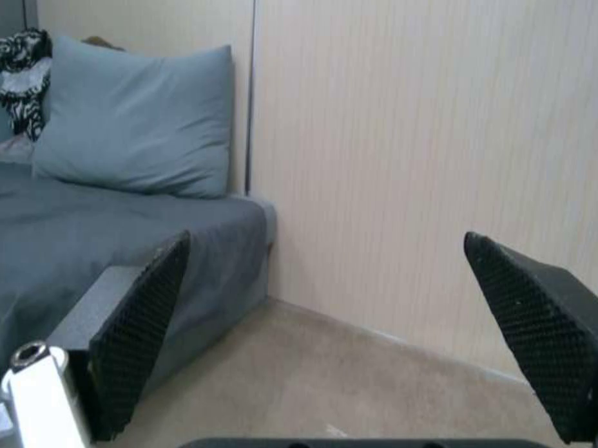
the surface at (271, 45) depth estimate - 111.0 centimetres
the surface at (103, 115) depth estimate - 108.7 centimetres
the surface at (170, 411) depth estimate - 71.8 centimetres
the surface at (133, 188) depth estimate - 104.7 centimetres
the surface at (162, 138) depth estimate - 108.2 centimetres
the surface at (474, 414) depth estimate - 79.2 centimetres
